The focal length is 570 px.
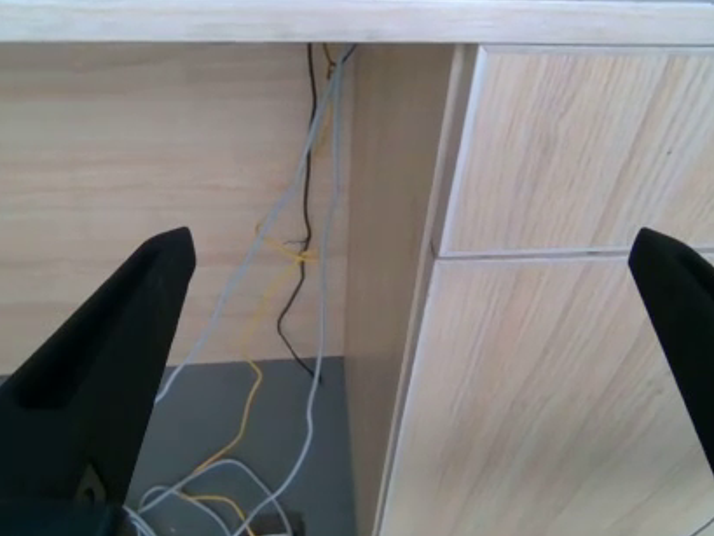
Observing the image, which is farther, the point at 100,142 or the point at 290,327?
the point at 290,327

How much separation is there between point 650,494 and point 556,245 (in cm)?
50.9

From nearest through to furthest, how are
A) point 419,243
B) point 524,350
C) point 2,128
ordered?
point 419,243 < point 524,350 < point 2,128

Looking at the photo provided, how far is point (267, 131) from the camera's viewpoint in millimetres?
769

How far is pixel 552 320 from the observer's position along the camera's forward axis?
16.82 inches

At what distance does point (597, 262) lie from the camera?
15.14 inches

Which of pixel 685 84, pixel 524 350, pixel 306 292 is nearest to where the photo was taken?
pixel 685 84

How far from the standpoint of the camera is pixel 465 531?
0.718 m

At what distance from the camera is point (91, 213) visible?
0.862m

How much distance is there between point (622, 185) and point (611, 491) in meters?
0.499

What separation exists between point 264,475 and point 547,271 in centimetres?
78.7

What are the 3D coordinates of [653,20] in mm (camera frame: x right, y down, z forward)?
(130, -109, 245)

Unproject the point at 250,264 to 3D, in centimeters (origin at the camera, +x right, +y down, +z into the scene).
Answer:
(-17.8, -0.4, 96.1)

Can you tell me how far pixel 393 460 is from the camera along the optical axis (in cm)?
54.3

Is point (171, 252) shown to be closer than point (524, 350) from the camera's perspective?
Yes

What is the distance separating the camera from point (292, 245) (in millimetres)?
930

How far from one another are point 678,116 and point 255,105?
555mm

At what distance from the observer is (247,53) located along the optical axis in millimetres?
686

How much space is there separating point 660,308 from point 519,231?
9.28 inches

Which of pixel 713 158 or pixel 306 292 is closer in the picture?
pixel 713 158

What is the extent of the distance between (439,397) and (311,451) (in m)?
0.627

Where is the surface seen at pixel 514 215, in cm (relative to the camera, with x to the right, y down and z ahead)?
(9.4, -3.1, 33.9)

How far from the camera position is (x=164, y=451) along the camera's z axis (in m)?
1.044
